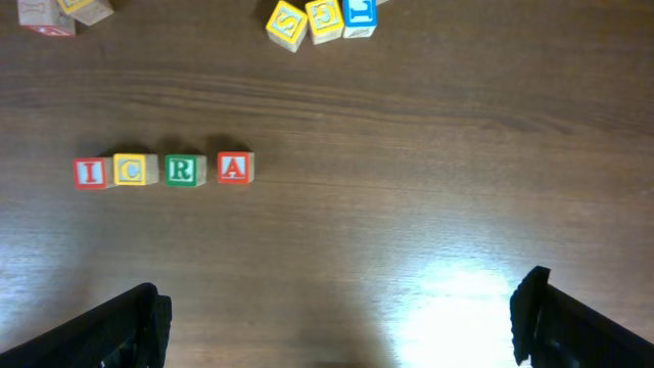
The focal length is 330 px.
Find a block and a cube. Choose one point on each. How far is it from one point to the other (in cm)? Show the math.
Block: at (287, 24), depth: about 31.2 cm
Cube: at (185, 165), depth: about 32.2 cm
Difference across the image: about 16.6 cm
Depth difference = 32.2 - 31.2 = 1.0 cm
Distance = sqrt(difference across the image^2 + depth difference^2) = sqrt(16.6^2 + 1.0^2) = 16.6 cm
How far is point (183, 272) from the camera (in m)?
0.365
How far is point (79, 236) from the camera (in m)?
0.356
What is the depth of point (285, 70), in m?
0.346
